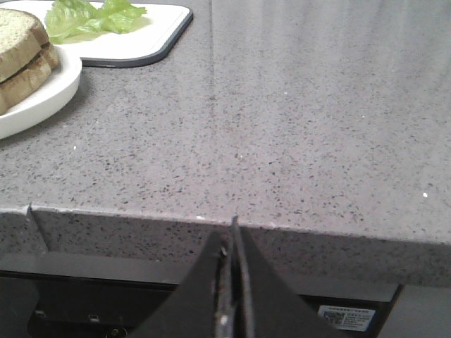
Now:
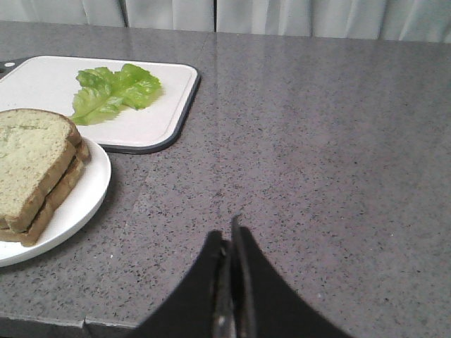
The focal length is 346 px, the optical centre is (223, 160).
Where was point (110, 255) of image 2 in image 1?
[74, 147]
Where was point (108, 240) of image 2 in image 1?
[72, 134]
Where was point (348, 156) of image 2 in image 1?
[364, 70]
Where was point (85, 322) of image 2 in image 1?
[31, 208]
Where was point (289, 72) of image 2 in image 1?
[291, 13]
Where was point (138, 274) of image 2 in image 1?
[107, 163]
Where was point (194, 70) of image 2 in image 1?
[187, 8]
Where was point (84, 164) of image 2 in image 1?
[52, 71]
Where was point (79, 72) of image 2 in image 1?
out of view
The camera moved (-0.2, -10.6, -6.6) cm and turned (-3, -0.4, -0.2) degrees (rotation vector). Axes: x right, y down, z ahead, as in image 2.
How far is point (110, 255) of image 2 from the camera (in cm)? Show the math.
Same point in image 1: (74, 147)
Lens distortion: small
With the camera's turn undone = (74, 147) rotated by (3, 0.4, 0.2) degrees = (76, 128)
Disparity in y = 128 − 255 = -127 px
Pixels from centre = 128 − 160 = -32 px
Depth = (focal length × move down − pixels from centre × move ahead) ÷ disparity = (346 × (-10.6) − (-32) × (-6.6)) ÷ (-127) = (-3667.6 − 211.2) ÷ (-127) = -3878.8 ÷ (-127) = 30.5 cm
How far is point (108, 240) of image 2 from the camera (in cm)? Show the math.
Same point in image 1: (72, 134)
Lens distortion: small
With the camera's turn undone = (72, 134) rotated by (3, 0.4, 0.2) degrees = (74, 115)
Disparity in y = 115 − 240 = -125 px
Pixels from centre = 115 − 160 = -45 px
Depth = (focal length × move down − pixels from centre × move ahead) ÷ disparity = (346 × (-10.6) − (-45) × (-6.6)) ÷ (-125) = (-3667.6 − 297) ÷ (-125) = -3964.6 ÷ (-125) = 31.7 cm
